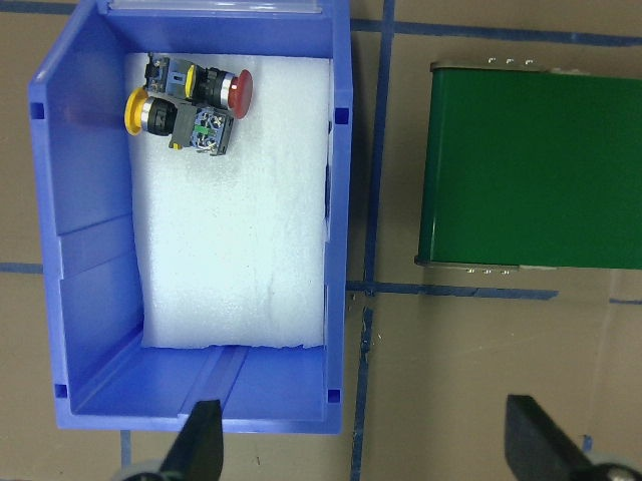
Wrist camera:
- Would the gripper still be short of the blue bin at pixel (114, 383) after advancing 10 in in the direction it points? Answer yes or no.
- No
- Align with the blue bin at pixel (114, 383): left or right?
- Left
